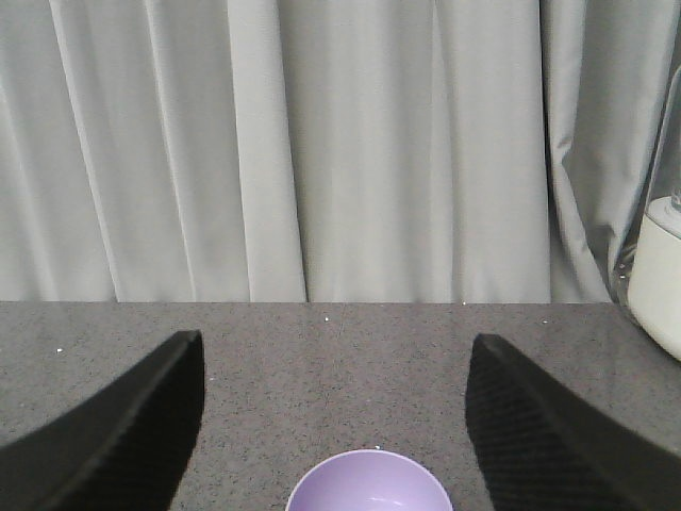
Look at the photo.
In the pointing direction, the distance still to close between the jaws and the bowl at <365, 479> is 27 centimetres.
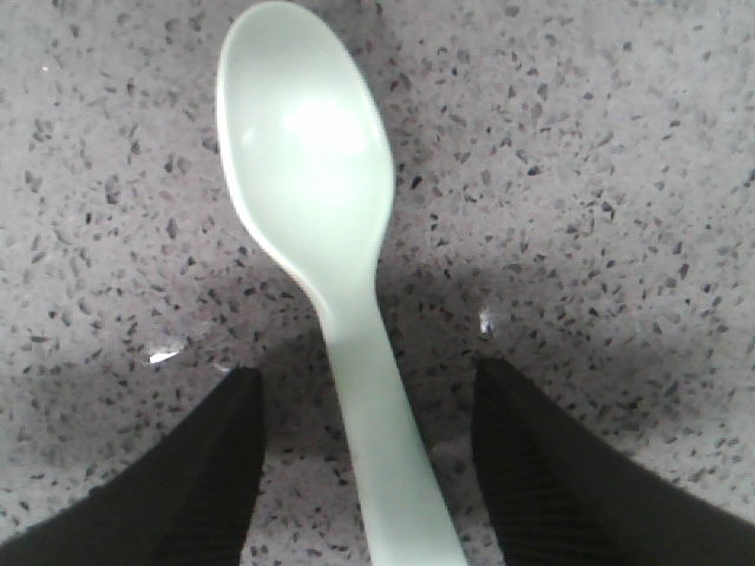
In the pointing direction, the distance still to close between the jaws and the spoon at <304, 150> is 1 centimetre.
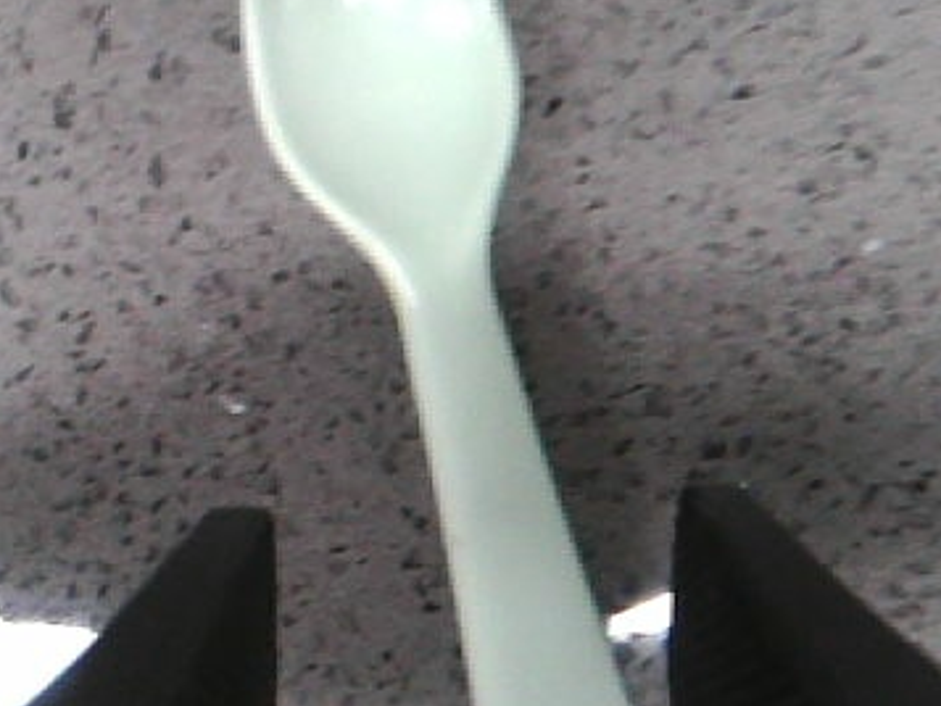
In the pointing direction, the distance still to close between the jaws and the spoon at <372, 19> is 6 centimetres.
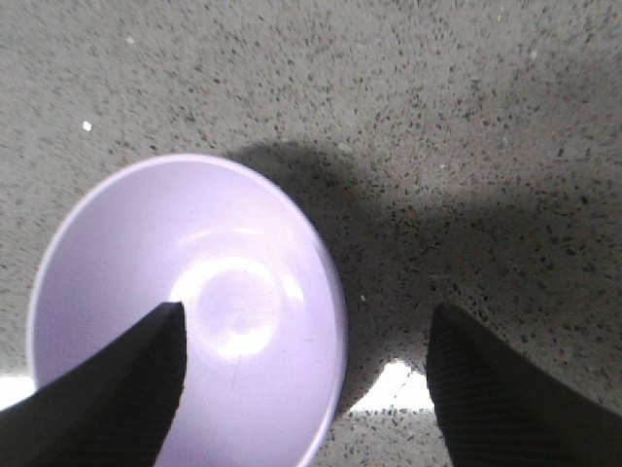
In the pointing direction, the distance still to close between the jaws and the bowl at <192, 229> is 10 centimetres.
